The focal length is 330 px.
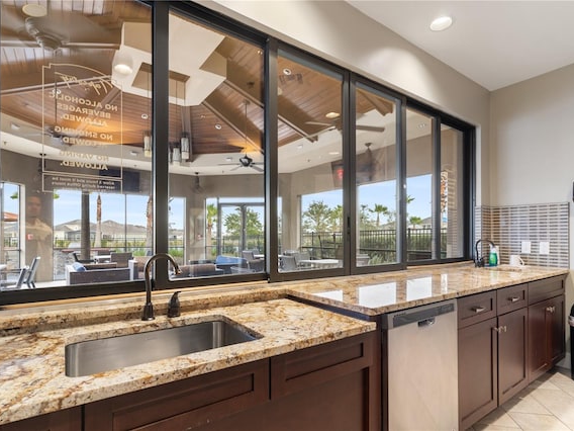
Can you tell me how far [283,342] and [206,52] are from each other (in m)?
2.32

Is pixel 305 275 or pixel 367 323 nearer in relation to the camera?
pixel 367 323

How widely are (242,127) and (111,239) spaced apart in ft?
9.40

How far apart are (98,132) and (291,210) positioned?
2185 millimetres

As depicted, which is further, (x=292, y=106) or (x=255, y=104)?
(x=292, y=106)

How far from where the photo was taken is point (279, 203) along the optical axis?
2.08 meters

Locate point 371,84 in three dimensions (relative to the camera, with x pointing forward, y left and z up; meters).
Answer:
(2.64, -0.68, 1.06)

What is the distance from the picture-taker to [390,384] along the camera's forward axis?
152cm

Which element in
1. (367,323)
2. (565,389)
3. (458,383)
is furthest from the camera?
(565,389)

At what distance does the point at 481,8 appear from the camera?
2.36 m

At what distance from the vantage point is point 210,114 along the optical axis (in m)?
4.61

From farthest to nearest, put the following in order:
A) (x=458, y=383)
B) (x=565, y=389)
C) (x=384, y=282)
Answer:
(x=565, y=389)
(x=384, y=282)
(x=458, y=383)

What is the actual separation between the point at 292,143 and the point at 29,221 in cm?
267

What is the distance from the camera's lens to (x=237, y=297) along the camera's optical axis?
175cm

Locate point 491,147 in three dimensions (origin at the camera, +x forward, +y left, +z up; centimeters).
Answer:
(375, -235, 78)

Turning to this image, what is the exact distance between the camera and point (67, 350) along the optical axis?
3.98 ft

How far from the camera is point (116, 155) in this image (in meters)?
1.71

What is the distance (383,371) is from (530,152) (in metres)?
3.16

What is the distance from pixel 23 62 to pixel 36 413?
149 centimetres

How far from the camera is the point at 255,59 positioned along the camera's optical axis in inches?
96.1

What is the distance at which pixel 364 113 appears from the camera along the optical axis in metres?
2.80

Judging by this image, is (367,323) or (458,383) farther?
(458,383)

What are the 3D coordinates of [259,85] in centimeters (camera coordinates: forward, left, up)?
(226, 19, 90)
